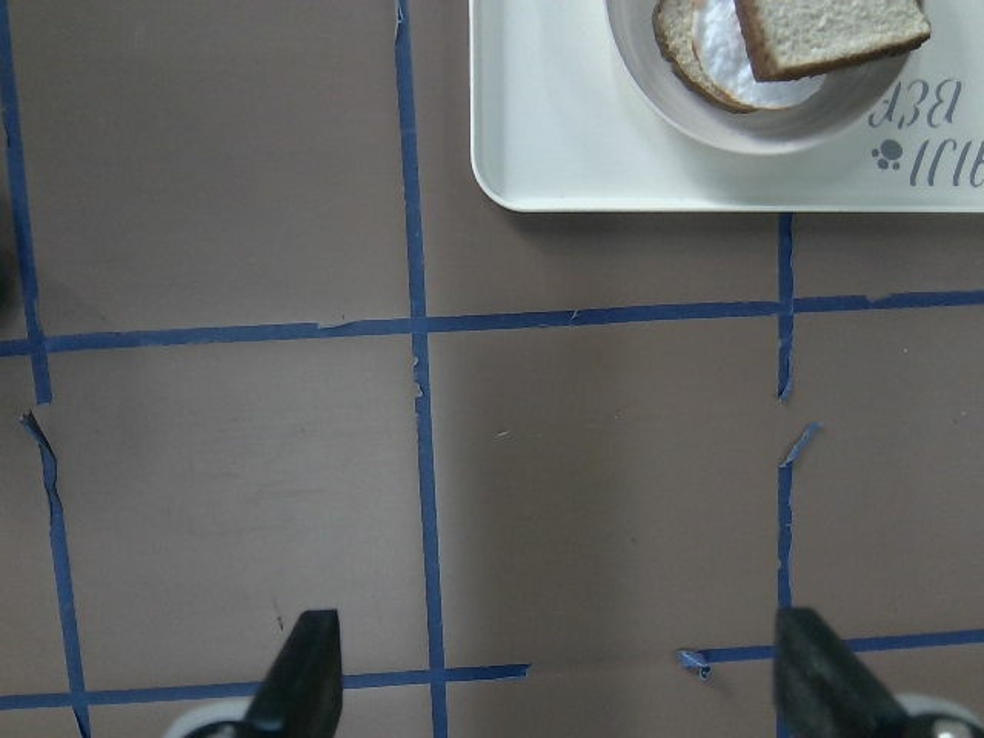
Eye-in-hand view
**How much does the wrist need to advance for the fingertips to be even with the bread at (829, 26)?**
10.7 in

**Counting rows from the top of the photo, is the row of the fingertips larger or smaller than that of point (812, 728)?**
smaller

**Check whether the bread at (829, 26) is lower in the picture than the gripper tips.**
no

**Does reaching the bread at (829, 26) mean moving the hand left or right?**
right

